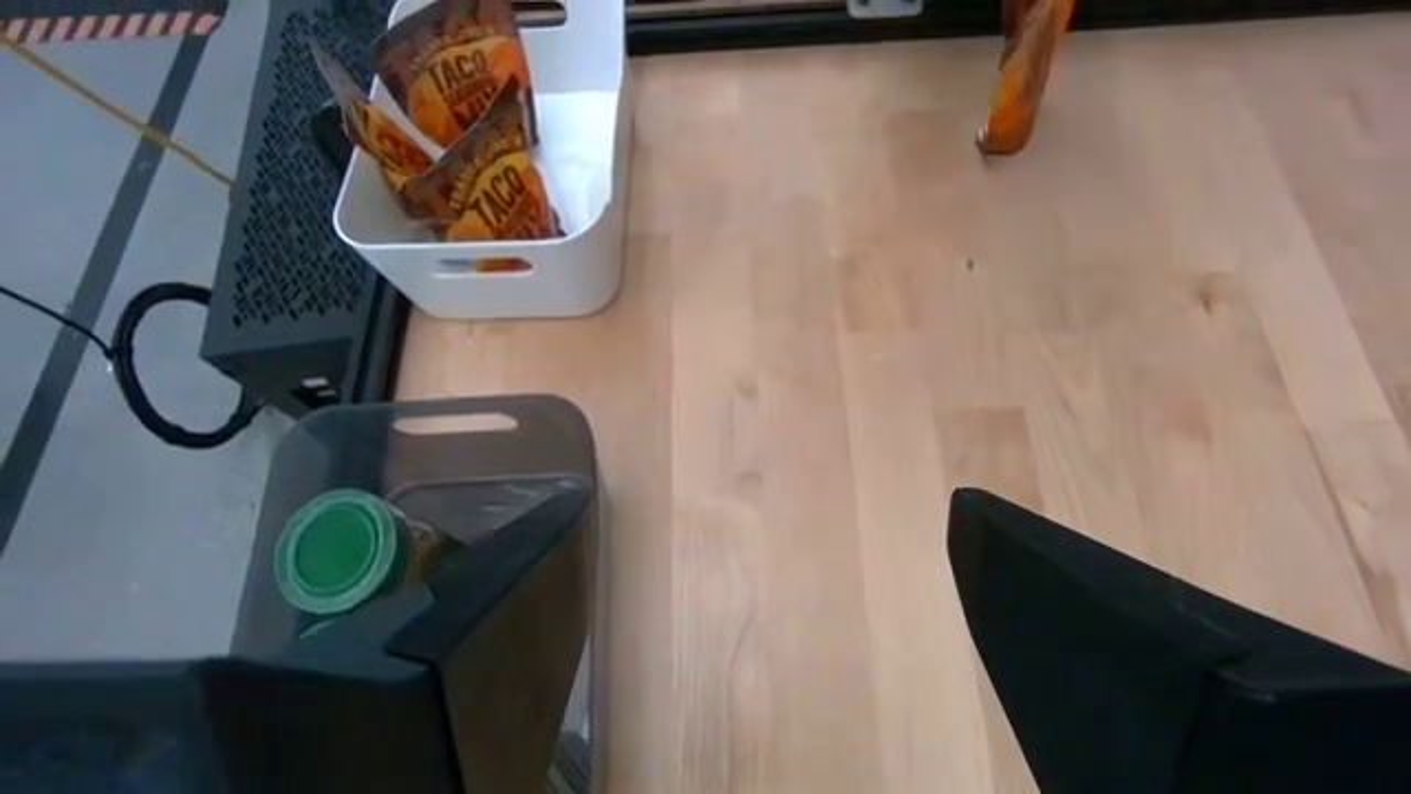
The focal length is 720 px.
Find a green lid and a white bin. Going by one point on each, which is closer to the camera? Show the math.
Green lid: at (340, 554), depth ≈ 25.1 cm
White bin: at (565, 287), depth ≈ 38.5 cm
Comparison: 25.1 < 38.5
Answer: green lid
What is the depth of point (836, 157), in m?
0.457
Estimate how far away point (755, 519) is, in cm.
36.3
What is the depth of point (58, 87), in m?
1.722
